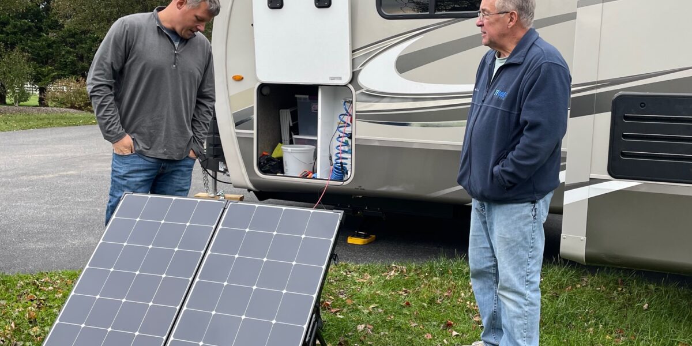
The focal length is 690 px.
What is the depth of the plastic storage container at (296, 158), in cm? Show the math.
Endpoints: (282, 160), (314, 160)
Physical size ≈ 29.3 cm
Size in the image = 314 - 282 = 32 px
Depth = focal length · physical size / size in the image = 690 · 29.3 / 32 = 631.8 cm
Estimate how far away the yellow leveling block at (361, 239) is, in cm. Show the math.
Endpoints: (347, 237), (374, 240)
Physical size ≈ 26.3 cm
Size in the image = √((374 - 347)² + (240 - 237)²) = 27 px
Depth = focal length · physical size / size in the image = 690 · 26.3 / 27 = 672.1 cm
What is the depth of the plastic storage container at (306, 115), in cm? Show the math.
Endpoints: (306, 95), (307, 136)
Physical size ≈ 39.8 cm
Size in the image = √((307 - 306)² + (136 - 95)²) = 41 px
Depth = focal length · physical size / size in the image = 690 · 39.8 / 41 = 669.8 cm
